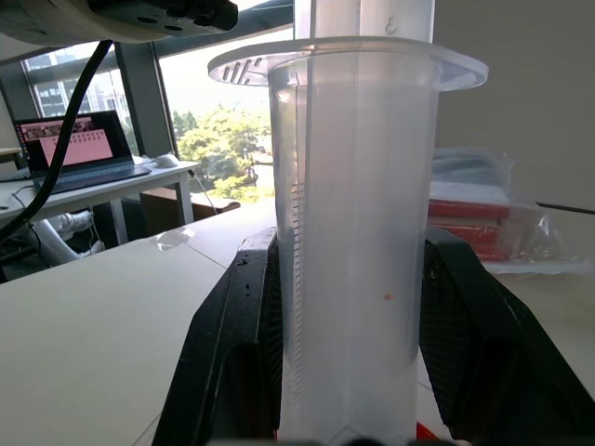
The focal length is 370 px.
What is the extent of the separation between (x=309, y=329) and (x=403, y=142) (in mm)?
44

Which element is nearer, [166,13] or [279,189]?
[279,189]

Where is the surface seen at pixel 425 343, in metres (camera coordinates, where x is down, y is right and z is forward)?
(0.027, 0.030, 0.082)

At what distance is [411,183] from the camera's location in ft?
0.241

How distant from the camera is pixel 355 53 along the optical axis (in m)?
0.066

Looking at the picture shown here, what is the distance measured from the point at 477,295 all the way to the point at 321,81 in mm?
48

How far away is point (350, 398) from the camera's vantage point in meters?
0.083

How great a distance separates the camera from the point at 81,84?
18.0cm

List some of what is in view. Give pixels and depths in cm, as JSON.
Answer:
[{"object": "syringe barrel", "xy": [353, 233], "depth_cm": 7.3}]

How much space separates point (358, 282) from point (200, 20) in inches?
3.74

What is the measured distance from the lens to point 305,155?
0.242ft

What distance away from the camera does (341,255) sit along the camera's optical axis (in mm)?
75

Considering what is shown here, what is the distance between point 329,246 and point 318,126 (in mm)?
24

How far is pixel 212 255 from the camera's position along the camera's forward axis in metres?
0.508

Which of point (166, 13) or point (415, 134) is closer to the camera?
point (415, 134)

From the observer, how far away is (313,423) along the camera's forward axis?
87mm

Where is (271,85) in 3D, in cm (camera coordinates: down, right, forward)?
(-2.9, -0.5, 7.7)

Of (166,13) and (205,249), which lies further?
(205,249)
